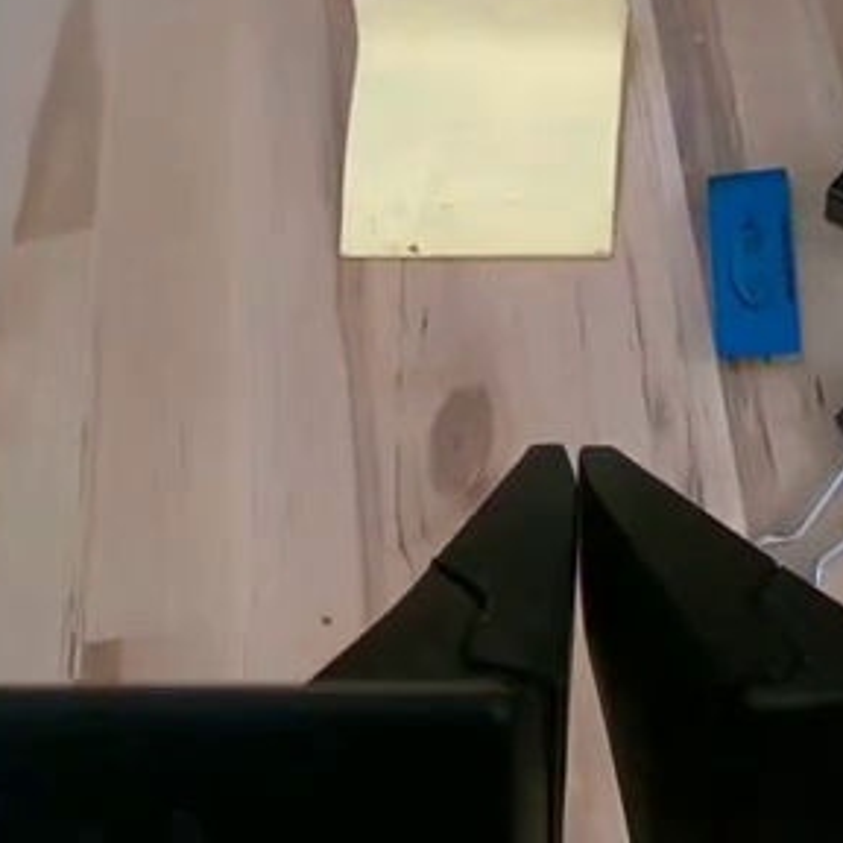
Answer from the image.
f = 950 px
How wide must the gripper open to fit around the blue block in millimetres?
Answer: 20mm.
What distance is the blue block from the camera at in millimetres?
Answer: 228mm.
